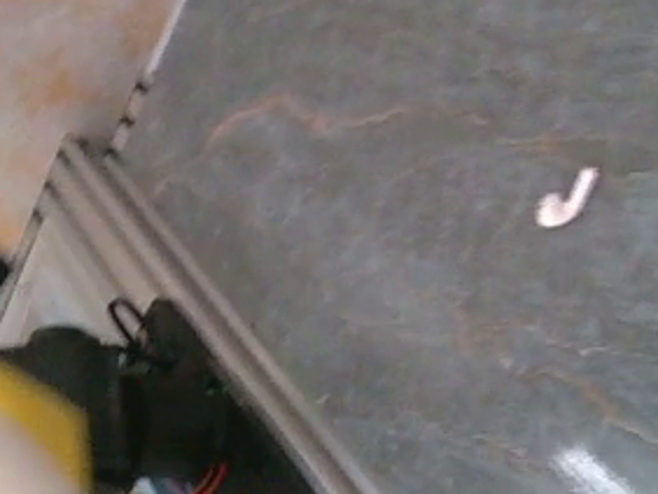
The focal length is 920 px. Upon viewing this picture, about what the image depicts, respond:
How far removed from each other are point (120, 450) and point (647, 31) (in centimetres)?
33.5

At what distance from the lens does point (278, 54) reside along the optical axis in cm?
57.7

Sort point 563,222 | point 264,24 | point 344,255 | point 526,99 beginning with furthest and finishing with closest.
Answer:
1. point 264,24
2. point 344,255
3. point 526,99
4. point 563,222

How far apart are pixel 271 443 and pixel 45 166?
0.372m

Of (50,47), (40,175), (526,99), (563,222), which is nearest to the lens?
(563,222)

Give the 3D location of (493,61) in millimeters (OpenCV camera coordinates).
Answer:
(81, -91, 453)

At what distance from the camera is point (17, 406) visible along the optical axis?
13.9 cm

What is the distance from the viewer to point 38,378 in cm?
48.3

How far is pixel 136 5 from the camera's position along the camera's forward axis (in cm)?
74.3

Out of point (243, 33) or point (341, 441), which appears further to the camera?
point (243, 33)

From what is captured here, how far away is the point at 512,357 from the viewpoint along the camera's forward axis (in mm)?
420

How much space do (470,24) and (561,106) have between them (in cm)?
7.6

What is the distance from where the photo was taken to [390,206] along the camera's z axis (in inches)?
19.27

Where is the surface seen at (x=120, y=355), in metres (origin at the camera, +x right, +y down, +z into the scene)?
(-0.124, 0.065, 0.541)

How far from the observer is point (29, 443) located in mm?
131

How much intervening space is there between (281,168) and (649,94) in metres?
0.239

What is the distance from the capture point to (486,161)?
1.468ft

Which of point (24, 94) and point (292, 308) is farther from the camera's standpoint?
point (24, 94)

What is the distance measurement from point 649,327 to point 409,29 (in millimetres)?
215

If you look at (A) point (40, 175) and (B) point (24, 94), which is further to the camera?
(A) point (40, 175)

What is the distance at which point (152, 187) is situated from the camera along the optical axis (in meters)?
0.662

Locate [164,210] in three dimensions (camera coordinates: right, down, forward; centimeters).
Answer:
(-11.6, -2.5, 64.7)

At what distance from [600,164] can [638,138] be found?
20mm
